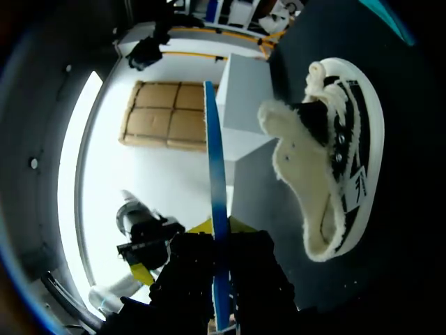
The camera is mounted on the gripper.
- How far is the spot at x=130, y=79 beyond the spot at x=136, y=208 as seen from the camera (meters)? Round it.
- 1.2 m.
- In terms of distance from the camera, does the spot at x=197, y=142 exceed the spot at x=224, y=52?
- No.
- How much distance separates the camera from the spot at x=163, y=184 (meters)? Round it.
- 1.5 m.
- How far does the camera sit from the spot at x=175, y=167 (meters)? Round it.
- 1.5 m.
